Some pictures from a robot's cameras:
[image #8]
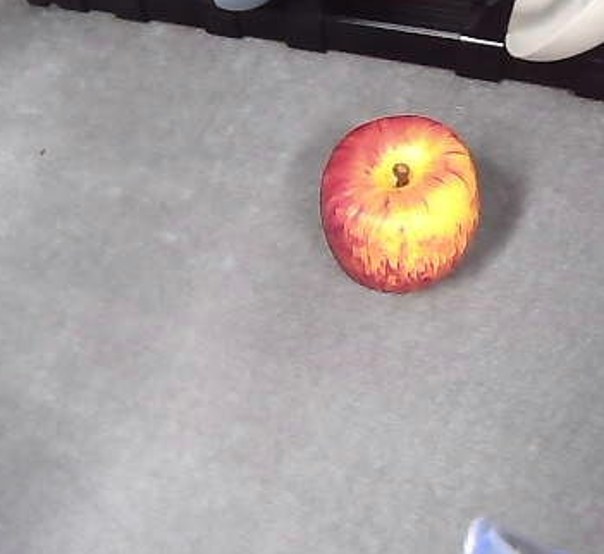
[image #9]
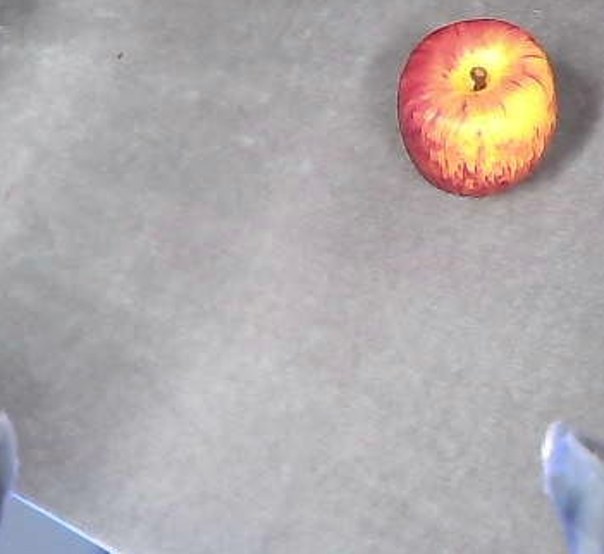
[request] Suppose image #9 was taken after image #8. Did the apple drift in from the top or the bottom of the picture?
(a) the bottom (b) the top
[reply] (a) the bottom
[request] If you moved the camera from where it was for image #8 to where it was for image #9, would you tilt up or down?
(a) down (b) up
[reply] (a) down
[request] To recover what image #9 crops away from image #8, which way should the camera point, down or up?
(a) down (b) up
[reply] (b) up
